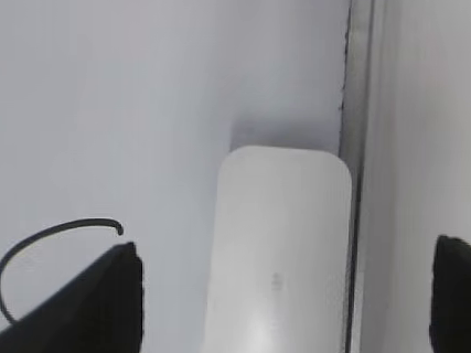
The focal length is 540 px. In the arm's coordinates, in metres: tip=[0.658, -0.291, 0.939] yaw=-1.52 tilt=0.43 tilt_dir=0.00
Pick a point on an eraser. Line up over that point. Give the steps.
Eraser: at (286, 246)
Going straight down, the gripper lands at: (275, 217)
Gap right in the picture ≈ 0.005 m
Gap up in the picture ≈ -0.014 m
Picture right, in the arm's axes = (cos(yaw), sin(yaw)) = (cos(-1.52), sin(-1.52)) = (0.051, -0.999)
Picture up, in the arm's axes = (-sin(yaw), cos(yaw)) = (0.999, 0.051)
Move = gap right × picture right + gap up × picture up = 0.005 × (0.051, -0.999) + (-0.014) × (0.999, 0.051) = (-0.014, -0.006) m
Target = tip + move = (0.658, -0.291) + (-0.014, -0.006) = (0.644, -0.297) m
Length of the move = √((-0.014)² + (-0.006)²) = 0.015 m
Lined up to begin with (within 0.02 m)? 0.015 < 0.02, so yes
